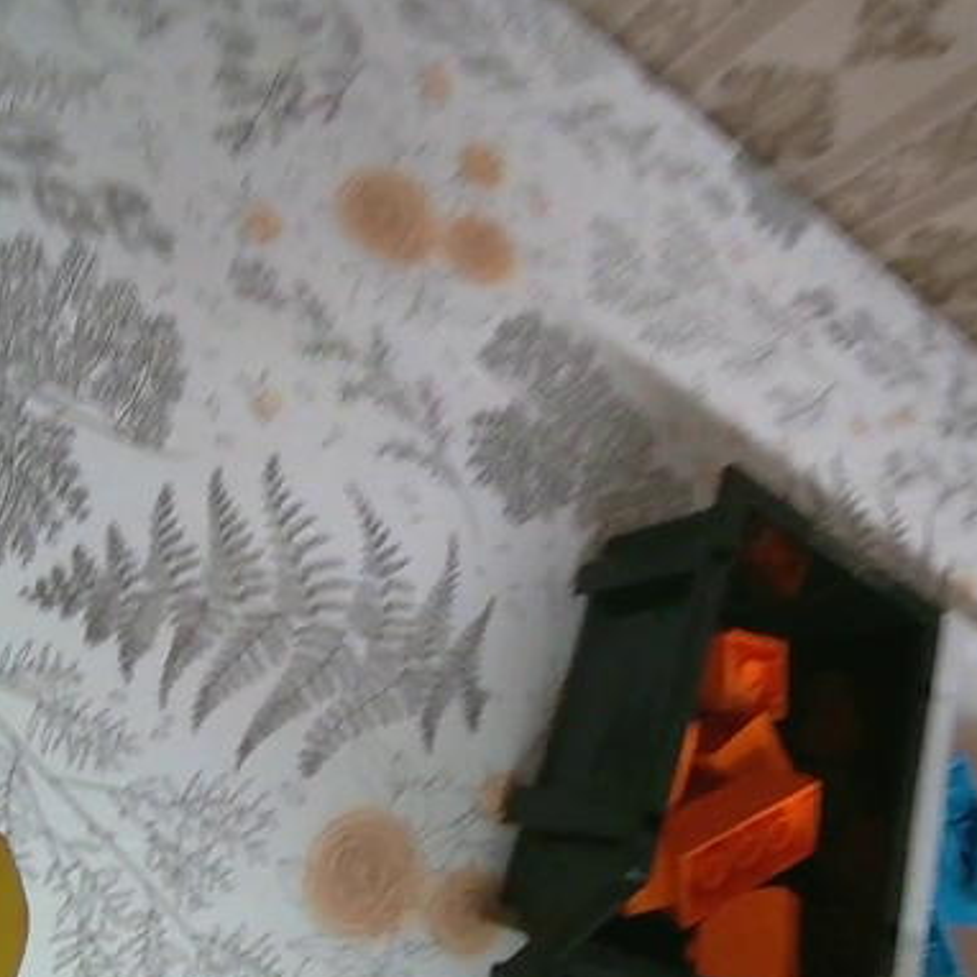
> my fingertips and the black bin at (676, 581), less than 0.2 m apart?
No
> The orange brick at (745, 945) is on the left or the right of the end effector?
Right
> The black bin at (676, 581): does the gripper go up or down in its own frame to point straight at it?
Down
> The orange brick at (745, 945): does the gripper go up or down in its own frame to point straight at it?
Down
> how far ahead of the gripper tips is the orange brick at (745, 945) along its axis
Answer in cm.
17.0 cm
